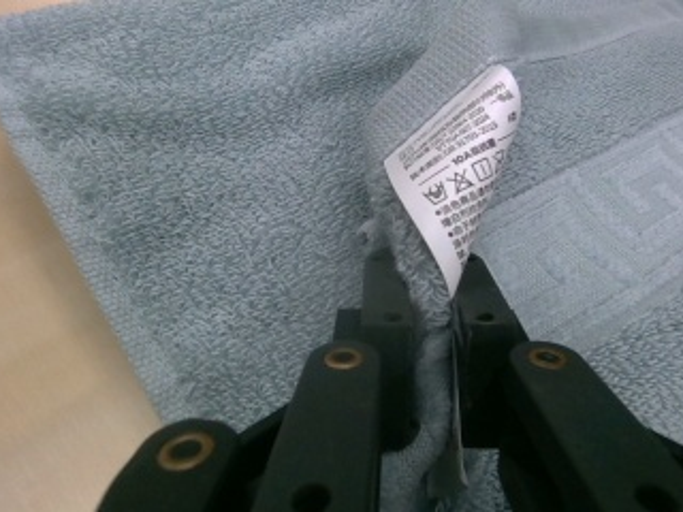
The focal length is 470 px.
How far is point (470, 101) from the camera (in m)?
0.10
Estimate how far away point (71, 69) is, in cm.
10.7
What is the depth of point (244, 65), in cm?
13.4
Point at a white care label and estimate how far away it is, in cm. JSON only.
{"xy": [464, 171], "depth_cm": 9.7}
